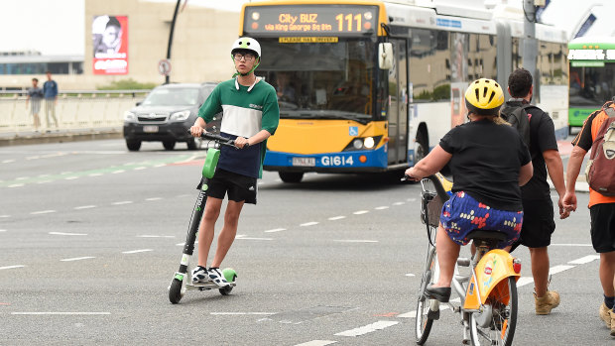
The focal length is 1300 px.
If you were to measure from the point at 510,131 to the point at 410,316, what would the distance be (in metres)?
2.02

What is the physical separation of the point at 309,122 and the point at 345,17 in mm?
1767

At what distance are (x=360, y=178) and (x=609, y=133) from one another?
1597 cm

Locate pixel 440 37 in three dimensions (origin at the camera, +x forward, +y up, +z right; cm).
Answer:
(2356, 245, 241)

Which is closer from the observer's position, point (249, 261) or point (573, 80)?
point (249, 261)

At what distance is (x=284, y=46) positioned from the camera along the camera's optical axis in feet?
68.8

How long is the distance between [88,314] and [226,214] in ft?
4.89

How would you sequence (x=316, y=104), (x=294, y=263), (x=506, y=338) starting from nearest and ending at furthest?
(x=506, y=338), (x=294, y=263), (x=316, y=104)

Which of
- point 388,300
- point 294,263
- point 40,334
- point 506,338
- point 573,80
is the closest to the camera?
point 506,338

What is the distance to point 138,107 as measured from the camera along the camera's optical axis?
114 ft

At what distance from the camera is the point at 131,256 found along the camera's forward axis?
40.6ft

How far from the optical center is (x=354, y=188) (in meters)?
21.6

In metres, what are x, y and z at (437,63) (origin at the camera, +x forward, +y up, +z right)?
(23.38, 1.95, 2.34)

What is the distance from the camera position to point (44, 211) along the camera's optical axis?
1772 centimetres

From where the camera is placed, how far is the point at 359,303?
9.34 meters

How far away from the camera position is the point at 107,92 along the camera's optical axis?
63.6 m

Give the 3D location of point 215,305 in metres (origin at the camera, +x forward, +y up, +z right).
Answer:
(9.34, -0.95, -0.66)

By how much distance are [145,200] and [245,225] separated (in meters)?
4.10

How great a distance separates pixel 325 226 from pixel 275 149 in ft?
18.7

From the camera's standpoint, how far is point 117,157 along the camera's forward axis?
31.4m

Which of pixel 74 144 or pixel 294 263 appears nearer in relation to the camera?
pixel 294 263

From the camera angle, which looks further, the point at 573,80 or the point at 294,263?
the point at 573,80

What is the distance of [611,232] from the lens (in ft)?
27.2
